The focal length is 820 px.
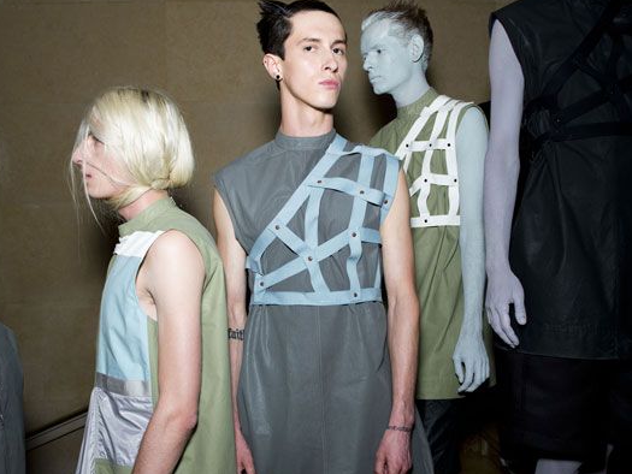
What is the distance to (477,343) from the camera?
1994mm

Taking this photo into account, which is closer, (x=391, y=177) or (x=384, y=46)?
(x=391, y=177)

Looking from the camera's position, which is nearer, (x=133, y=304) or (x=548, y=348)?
(x=133, y=304)

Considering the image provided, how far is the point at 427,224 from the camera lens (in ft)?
7.32

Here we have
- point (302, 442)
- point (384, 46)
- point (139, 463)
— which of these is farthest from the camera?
point (384, 46)

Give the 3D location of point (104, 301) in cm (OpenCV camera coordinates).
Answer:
(-39, 12, 151)

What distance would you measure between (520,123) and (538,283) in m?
0.38

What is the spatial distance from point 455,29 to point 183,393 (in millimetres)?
3642

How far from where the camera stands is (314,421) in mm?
1730

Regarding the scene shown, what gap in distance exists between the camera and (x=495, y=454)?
3987 millimetres

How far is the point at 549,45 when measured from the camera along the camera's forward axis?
1.87 m

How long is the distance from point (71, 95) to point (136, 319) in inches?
130

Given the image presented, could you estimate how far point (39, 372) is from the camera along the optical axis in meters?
4.53

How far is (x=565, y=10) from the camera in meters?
1.90

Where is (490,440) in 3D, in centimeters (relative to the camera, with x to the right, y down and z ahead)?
(86, 101, 402)

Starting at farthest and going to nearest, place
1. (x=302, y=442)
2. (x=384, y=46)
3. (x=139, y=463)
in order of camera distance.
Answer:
(x=384, y=46) → (x=302, y=442) → (x=139, y=463)

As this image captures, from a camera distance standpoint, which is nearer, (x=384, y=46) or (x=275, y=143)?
(x=275, y=143)

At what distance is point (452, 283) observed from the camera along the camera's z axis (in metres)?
2.24

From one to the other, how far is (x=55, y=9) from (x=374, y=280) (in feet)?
10.8

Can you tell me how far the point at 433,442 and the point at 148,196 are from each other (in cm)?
112

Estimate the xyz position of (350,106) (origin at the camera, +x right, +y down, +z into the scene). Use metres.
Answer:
(0.19, -0.70, 4.45)

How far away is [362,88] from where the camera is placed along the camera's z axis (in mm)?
4453

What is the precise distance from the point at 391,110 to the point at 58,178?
6.05ft
